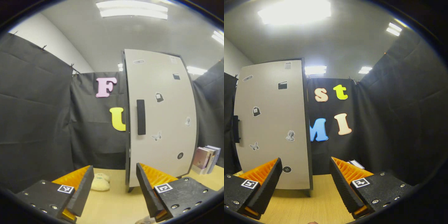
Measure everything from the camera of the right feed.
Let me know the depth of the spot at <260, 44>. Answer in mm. Its depth is about 1208 mm.
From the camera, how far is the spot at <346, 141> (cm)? I'd say 113 cm.
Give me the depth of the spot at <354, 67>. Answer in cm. Maybe 303 cm.
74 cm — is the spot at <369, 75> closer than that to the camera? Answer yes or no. No.
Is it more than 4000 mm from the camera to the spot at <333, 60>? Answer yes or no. No.
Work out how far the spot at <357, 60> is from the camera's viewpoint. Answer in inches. 103 in or so.
